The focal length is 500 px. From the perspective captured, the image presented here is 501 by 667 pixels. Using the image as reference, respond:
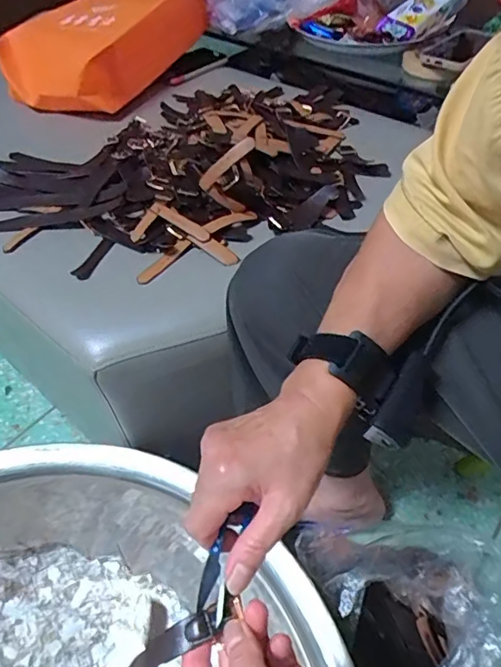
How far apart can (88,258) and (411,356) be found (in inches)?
15.36

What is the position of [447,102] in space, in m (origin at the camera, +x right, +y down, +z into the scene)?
(0.130, -0.152, 0.321)

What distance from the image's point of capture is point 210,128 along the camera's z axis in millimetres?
635

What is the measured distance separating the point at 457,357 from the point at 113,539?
1.702 ft

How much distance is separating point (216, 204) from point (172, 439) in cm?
28.5

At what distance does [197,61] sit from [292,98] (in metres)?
0.239

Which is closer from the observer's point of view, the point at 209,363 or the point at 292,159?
the point at 209,363

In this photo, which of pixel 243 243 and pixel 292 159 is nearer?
pixel 243 243

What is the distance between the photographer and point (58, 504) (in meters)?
0.663

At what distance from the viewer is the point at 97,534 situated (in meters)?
0.679

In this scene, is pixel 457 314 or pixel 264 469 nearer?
pixel 264 469

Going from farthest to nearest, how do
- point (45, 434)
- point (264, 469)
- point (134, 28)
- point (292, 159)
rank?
point (45, 434), point (134, 28), point (292, 159), point (264, 469)

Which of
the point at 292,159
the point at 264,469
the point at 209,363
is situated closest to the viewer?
the point at 264,469

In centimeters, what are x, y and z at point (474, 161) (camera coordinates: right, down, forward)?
(14.2, -10.9, 31.1)

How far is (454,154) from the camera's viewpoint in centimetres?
33.0

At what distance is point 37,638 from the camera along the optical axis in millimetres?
634

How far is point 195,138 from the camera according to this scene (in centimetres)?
62.2

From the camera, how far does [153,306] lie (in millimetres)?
569

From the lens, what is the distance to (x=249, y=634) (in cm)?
28.0

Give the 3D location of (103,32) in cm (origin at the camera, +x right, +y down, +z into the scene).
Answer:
(-23.2, -47.6, 78.2)

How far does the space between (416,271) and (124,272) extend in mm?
341

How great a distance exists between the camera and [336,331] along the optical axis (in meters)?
0.352

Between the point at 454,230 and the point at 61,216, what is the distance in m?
0.481
